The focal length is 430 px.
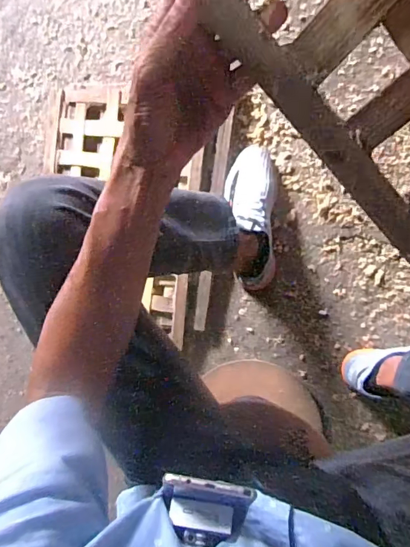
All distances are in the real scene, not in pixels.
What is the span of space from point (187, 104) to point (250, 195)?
1.607 ft

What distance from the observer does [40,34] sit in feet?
3.068

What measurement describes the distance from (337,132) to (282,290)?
0.604 m

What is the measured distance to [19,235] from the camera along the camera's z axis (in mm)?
416

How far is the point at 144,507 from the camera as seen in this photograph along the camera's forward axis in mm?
354

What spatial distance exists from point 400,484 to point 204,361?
1.543 ft

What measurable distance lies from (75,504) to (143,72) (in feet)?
1.024

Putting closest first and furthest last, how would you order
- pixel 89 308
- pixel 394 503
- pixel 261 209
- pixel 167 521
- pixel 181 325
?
pixel 167 521 < pixel 89 308 < pixel 394 503 < pixel 261 209 < pixel 181 325

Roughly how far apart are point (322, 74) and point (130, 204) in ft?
0.603

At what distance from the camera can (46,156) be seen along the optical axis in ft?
2.991

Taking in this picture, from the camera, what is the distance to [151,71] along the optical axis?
313 mm

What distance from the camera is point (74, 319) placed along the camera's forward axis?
39.3 cm

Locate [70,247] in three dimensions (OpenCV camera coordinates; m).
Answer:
(-0.132, -0.026, 0.426)

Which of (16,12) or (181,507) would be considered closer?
(181,507)

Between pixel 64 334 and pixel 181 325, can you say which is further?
pixel 181 325

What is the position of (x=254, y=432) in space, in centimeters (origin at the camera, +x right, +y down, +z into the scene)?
(6.6, 21.2, 57.8)

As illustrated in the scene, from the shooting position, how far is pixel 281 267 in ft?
2.897

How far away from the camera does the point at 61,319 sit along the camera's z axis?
401 mm

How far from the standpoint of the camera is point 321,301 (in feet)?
2.895

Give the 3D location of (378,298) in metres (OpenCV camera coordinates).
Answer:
(0.347, 0.050, 0.867)

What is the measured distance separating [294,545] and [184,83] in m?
0.408

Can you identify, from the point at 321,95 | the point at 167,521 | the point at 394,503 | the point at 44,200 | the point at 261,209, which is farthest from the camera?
the point at 261,209

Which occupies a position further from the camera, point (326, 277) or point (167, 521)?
point (326, 277)
